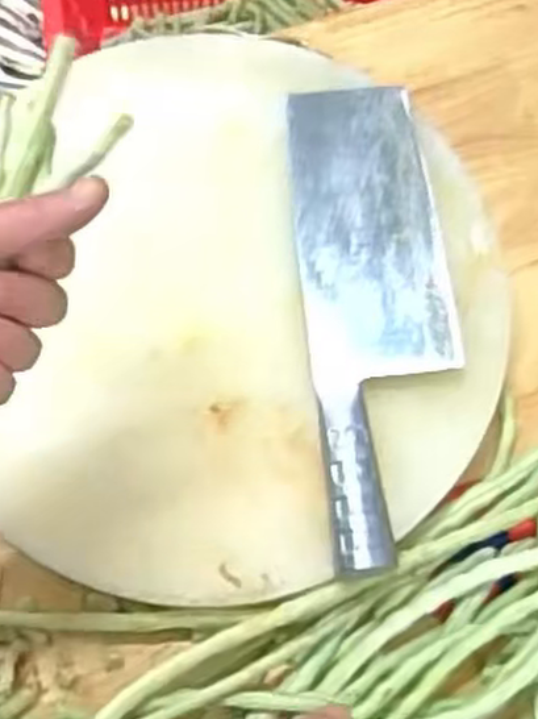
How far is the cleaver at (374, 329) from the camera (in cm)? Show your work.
Edges: (333, 92), (392, 563)
Real span: about 28.5 cm
Span in the image = sqrt((392 - 333)^2 + (563 - 92)^2) = 475 px
Focal length: about 970 px
Depth = focal length * real span / span in the image = 970 * 28.5 / 475 = 58.2 cm
